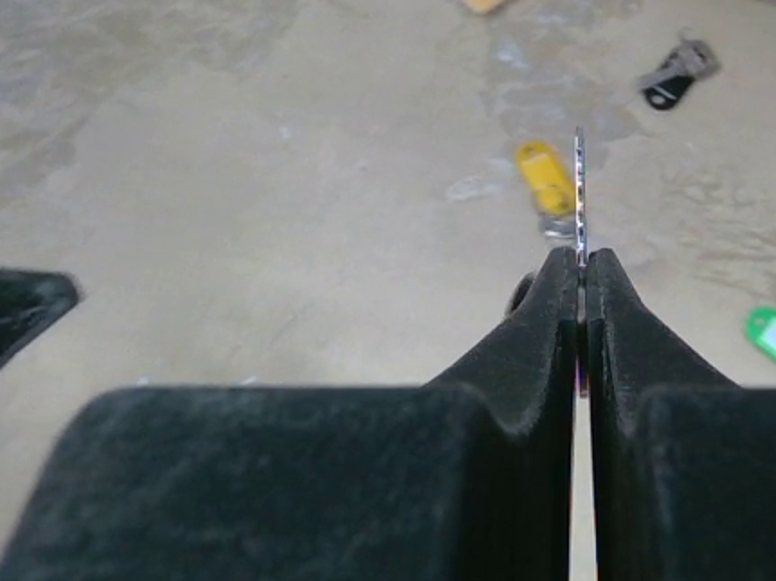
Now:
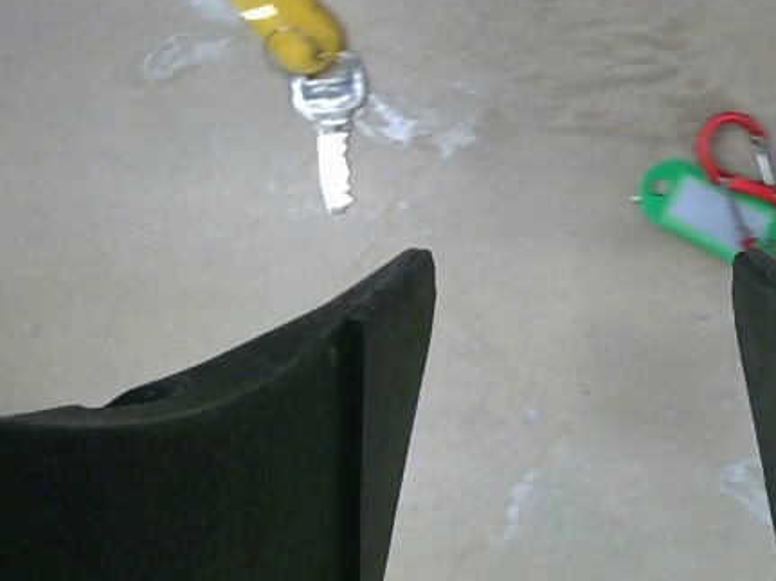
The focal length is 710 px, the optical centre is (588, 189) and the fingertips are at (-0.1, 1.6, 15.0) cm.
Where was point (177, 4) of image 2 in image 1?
[479, 159]
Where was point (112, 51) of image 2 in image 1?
[431, 178]
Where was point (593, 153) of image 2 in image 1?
[719, 295]
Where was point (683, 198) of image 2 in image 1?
[770, 331]
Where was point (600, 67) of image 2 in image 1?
[729, 246]
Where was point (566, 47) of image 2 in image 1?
[711, 232]
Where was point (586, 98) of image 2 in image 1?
[719, 262]
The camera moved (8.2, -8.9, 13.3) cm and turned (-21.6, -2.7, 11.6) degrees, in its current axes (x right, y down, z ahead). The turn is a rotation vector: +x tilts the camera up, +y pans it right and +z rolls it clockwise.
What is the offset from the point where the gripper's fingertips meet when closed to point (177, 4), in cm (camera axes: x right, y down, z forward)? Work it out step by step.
In image 1: (479, 159)
Lens distortion: small
Without the rotation = (479, 159) rotated by (21.6, 2.7, -11.6) degrees = (472, -102)
Disparity in x = 472 - 177 = 295 px
Pixels from centre = 472 - 588 = -116 px
Depth = (focal length * move right - pixels from centre * move ahead) / disparity = (710 * 8.2 - (-116) * 13.3) / 295 = (5822 - (-1542.8)) / 295 = 7364.8 / 295 = 25.0 cm
Right of the camera ≈ -14.7 cm
Down from the camera ≈ -6.6 cm
From the fingertips = (right, down, depth) - fingertips = (-14.7, -6.6, 25.0) - (-0.1, 1.6, 15.0) = (-14.6, -8.2, 10.0) cm
Between the fingers? no
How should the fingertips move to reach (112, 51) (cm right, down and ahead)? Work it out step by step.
In image 1: (431, 178)
Lens distortion: small
Without the rotation = (431, 178) rotated by (21.6, 2.7, -11.6) degrees = (429, -69)
Disparity in x = 429 - 112 = 317 px
Pixels from centre = 429 - 588 = -159 px
Depth = (focal length * move right - pixels from centre * move ahead) / disparity = (710 * 8.2 - (-159) * 13.3) / 317 = (5822 - (-2114.7)) / 317 = 7936.7 / 317 = 25.0 cm
Right of the camera ≈ -17.0 cm
Down from the camera ≈ -4.9 cm
From the fingertips = (right, down, depth) - fingertips = (-17.0, -4.9, 25.0) - (-0.1, 1.6, 15.0) = (-16.9, -6.5, 10.0) cm
Between the fingers? no
